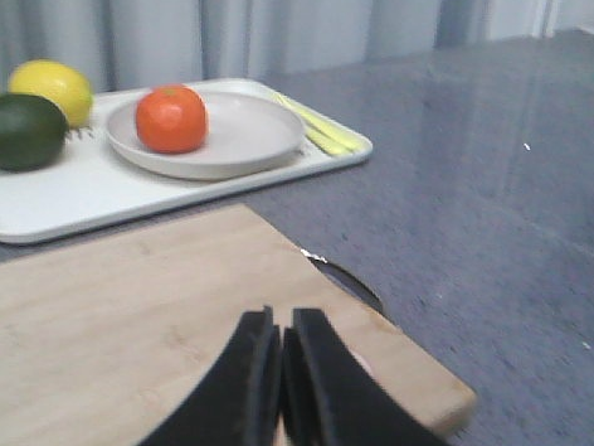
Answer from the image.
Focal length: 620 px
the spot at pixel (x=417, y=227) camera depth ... 52.0 centimeters
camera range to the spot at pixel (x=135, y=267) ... 41.2 centimeters
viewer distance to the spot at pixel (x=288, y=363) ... 11.5 centimeters
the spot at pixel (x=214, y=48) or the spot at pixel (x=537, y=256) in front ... the spot at pixel (x=537, y=256)
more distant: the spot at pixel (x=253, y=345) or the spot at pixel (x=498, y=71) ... the spot at pixel (x=498, y=71)
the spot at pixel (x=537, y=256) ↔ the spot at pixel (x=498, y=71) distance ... 58.1 centimeters
